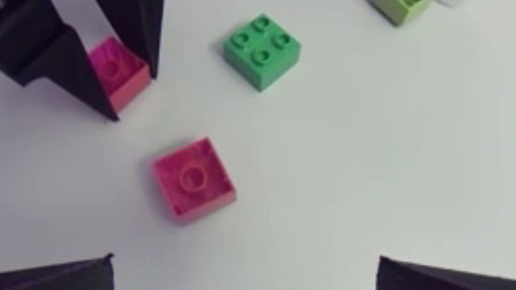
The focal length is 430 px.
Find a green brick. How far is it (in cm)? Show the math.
Position in the image: (262, 48)
Edge pixels: (237, 26), (284, 73)
Apparent size = sqrt((284 - 237)^2 + (73 - 26)^2) = 66 px
Real size ≈ 3.7 cm
Depth = focal length * real size / apparent size = 430 * 3.7 / 66 = 24.1 cm
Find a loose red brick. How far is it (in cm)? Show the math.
Position in the image: (192, 179)
Edge pixels: (176, 151), (208, 214)
Apparent size = sqrt((208 - 176)^2 + (214 - 151)^2) = 71 px
Real size ≈ 3.5 cm
Depth = focal length * real size / apparent size = 430 * 3.5 / 71 = 21.2 cm
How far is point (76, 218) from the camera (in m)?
0.220
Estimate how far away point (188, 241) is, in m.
0.218
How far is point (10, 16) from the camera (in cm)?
13.5
